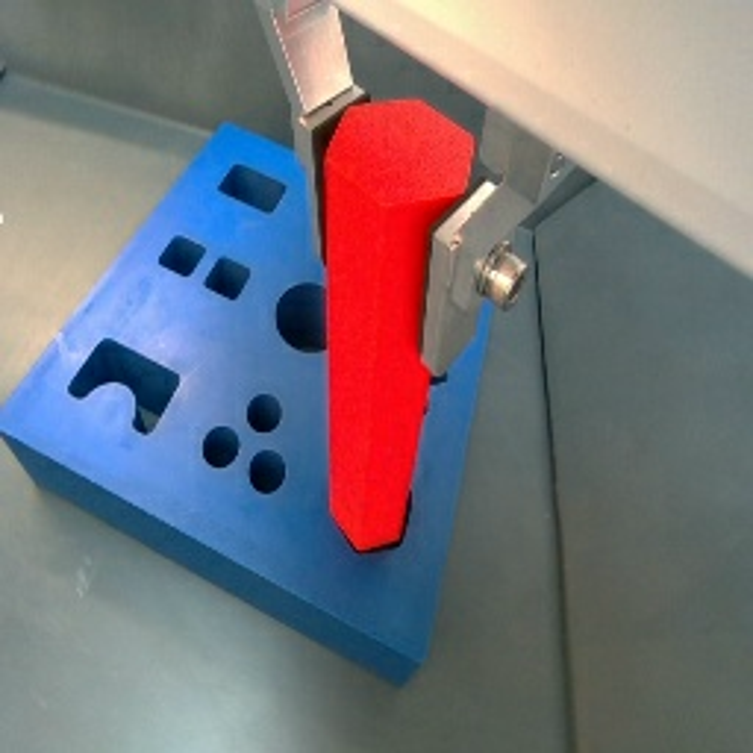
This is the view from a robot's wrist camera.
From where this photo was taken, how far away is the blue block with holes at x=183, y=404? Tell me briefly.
The depth of the blue block with holes at x=183, y=404 is 24.4 cm.
